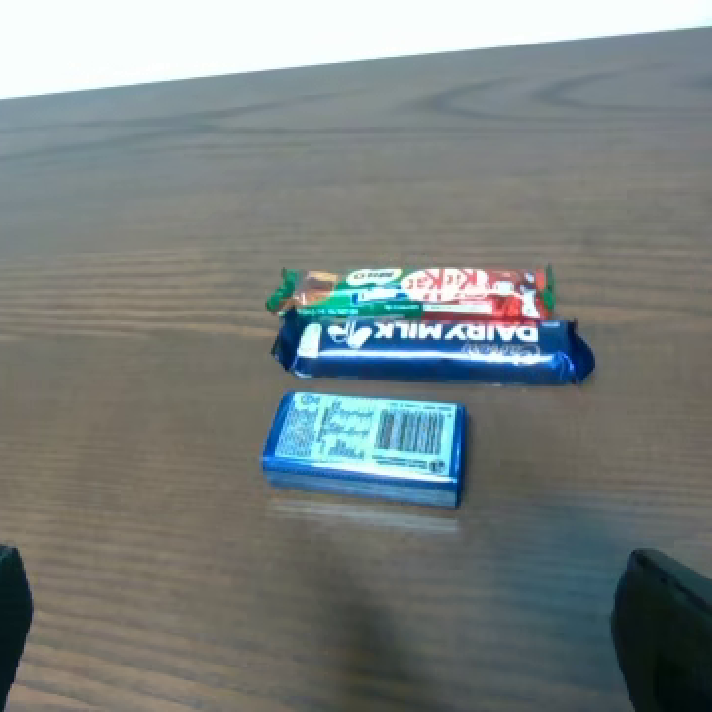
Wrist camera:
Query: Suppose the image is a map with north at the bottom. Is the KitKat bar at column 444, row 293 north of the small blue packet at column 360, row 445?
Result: no
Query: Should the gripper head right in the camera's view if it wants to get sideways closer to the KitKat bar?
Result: yes
